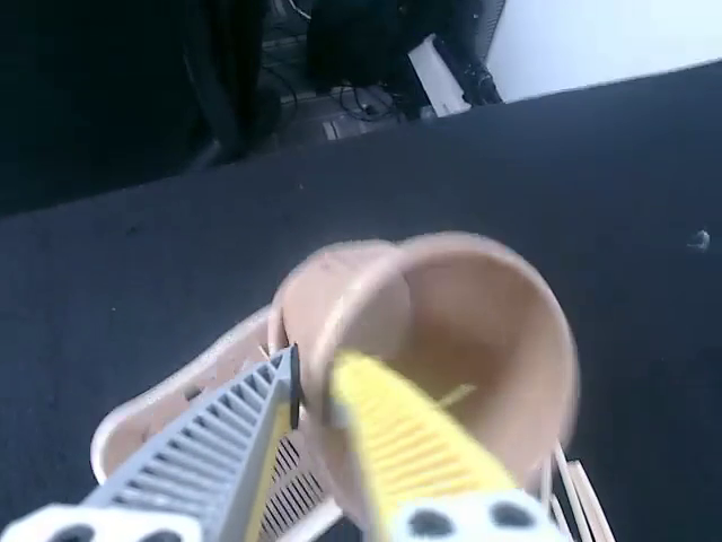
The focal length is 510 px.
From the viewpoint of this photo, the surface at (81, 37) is 531 mm away.
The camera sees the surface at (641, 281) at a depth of 397 mm.
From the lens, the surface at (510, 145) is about 455 mm away.
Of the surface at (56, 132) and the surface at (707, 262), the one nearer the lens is the surface at (707, 262).
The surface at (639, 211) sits 425 mm from the camera.
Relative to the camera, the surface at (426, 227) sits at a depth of 417 mm.
